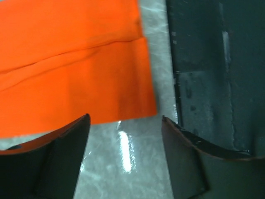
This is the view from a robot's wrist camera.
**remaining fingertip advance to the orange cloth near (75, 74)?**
97 mm

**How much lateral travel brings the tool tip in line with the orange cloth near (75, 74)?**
left: 78 mm

